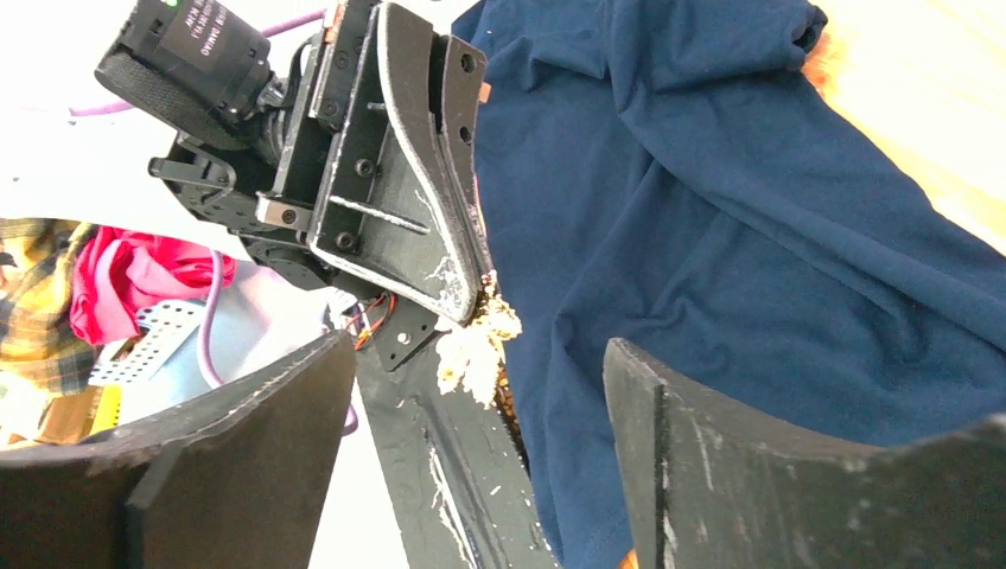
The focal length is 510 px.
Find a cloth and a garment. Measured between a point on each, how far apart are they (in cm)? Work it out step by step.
Cloth: pixel (141, 269), depth ~ 60.3 cm
Garment: pixel (46, 358), depth ~ 62.1 cm
Difference in the image plane ~ 17.0 cm
Depth difference = 62.1 - 60.3 = 1.8 cm
Straight-line distance = sqrt(difference in the image plane**2 + depth difference**2) = sqrt(17.0**2 + 1.8**2) = 17.1 cm
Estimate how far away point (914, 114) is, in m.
0.275
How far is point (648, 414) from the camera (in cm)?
10.3
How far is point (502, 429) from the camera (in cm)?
36.0
